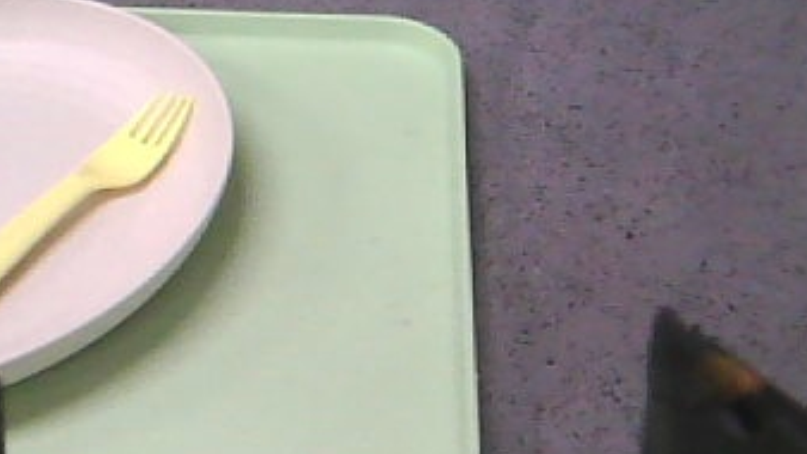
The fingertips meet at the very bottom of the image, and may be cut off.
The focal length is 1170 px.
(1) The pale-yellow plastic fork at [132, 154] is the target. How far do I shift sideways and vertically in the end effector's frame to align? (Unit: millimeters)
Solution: Left: 65 millimeters; down: 98 millimeters
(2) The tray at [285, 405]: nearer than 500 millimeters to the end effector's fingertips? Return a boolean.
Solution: True
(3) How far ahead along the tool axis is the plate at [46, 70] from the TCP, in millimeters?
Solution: Approx. 369 millimeters
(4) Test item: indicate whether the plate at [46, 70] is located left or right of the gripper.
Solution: Left
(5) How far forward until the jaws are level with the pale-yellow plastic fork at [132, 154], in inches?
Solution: Approx. 12.2 inches
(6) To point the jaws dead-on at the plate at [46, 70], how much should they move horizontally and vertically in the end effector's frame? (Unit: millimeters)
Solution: Left: 108 millimeters; down: 85 millimeters
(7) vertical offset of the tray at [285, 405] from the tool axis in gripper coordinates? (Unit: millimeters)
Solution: Down: 136 millimeters
